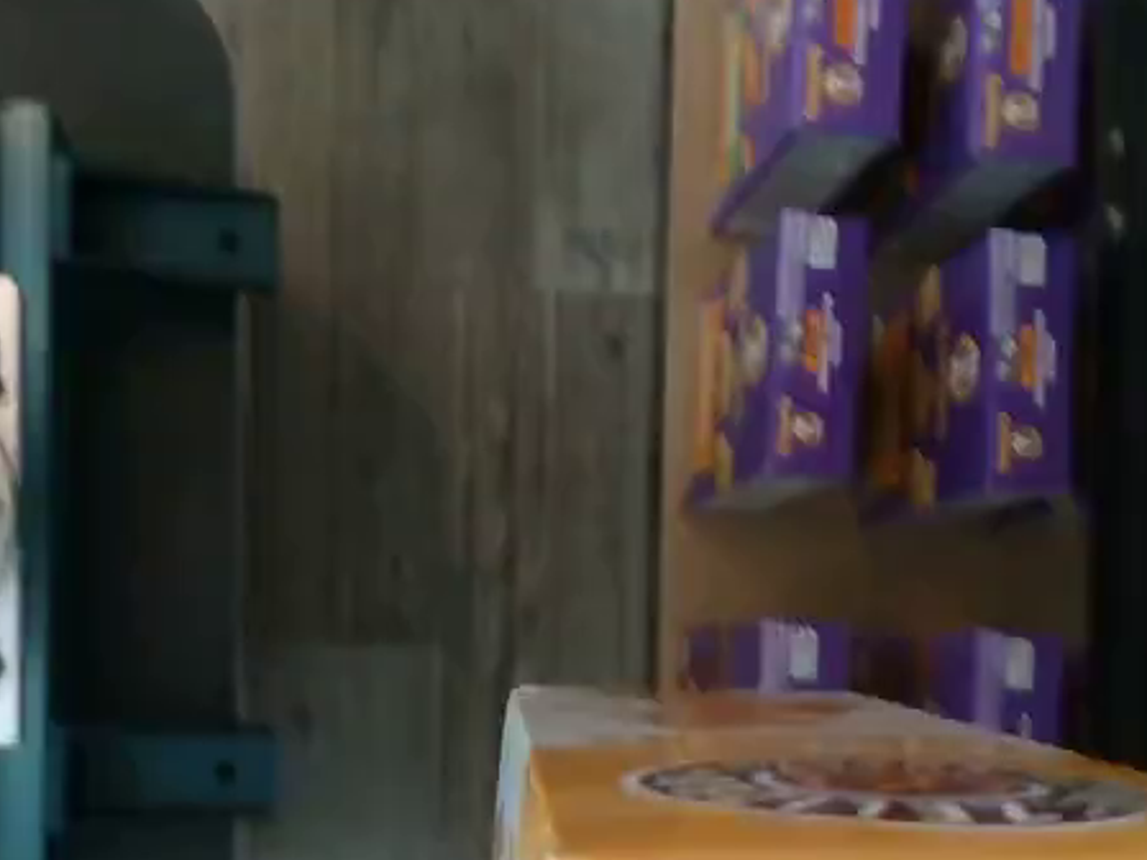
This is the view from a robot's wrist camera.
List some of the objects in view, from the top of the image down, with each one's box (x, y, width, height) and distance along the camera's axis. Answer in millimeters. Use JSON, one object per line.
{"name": "purple box", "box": [689, 212, 181, 297], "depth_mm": 815}
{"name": "purple box", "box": [911, 230, 167, 277], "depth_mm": 829}
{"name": "purple box", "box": [684, 619, 171, 75], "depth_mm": 822}
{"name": "purple box", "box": [924, 630, 141, 115], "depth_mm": 822}

